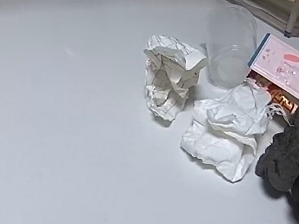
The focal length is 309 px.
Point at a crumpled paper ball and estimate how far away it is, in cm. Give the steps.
Pixel: (173, 74)
Endpoints: (149, 110), (181, 42)
Apparent size = √((181 - 149)² + (110 - 42)²) = 75 px
Real size ≈ 6.0 cm
Distance from the camera = focal length · real size / apparent size = 309 · 6.0 / 75 = 24.7 cm
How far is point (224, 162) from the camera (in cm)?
20.6
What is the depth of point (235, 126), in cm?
20.0
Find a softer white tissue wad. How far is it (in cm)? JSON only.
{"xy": [223, 132], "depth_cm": 20.3}
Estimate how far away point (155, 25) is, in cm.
41.7
